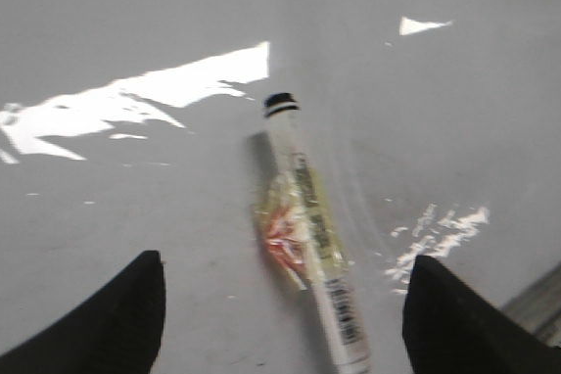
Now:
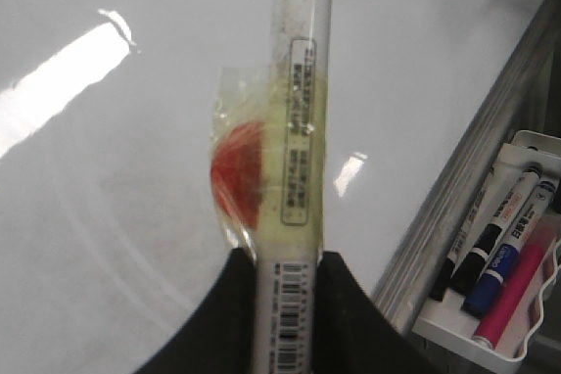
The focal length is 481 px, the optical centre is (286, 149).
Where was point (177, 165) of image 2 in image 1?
[398, 150]
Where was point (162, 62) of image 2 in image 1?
[407, 77]
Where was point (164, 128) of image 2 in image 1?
[397, 122]
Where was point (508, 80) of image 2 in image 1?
out of view
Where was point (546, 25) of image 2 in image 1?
out of view
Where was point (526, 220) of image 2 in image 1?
out of view
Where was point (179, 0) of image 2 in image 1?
[430, 40]
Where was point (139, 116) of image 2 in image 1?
[384, 107]
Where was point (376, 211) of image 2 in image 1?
[526, 247]
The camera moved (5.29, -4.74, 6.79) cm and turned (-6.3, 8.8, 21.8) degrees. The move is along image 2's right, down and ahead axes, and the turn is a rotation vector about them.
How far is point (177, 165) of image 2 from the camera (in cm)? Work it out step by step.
In image 1: (398, 150)
Lens distortion: small
Corrected for the turn = (398, 150) rotated by (6.3, -8.8, -21.8) degrees = (307, 71)
Shift in x = 307 − 177 = 130 px
Pixels from centre = 307 − 286 = 21 px
Depth = (focal length × move right − pixels from centre × move ahead) ÷ shift = (481 × 5.29 − 21 × 6.79) ÷ 130 = (2544.49 − 142.59) ÷ 130 = 2401.9 ÷ 130 = 18.5 cm
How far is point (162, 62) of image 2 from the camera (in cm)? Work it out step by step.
In image 1: (407, 77)
Lens distortion: small
Corrected for the turn = (407, 77) rotated by (6.3, -8.8, -21.8) degrees = (289, -1)
Shift in x = 289 − 162 = 127 px
Pixels from centre = 289 − 286 = 3 px
Depth = (focal length × move right − pixels from centre × move ahead) ÷ shift = (481 × 5.29 − 3 × 6.79) ÷ 127 = (2544.49 − 20.37) ÷ 127 = 2524.12 ÷ 127 = 19.9 cm
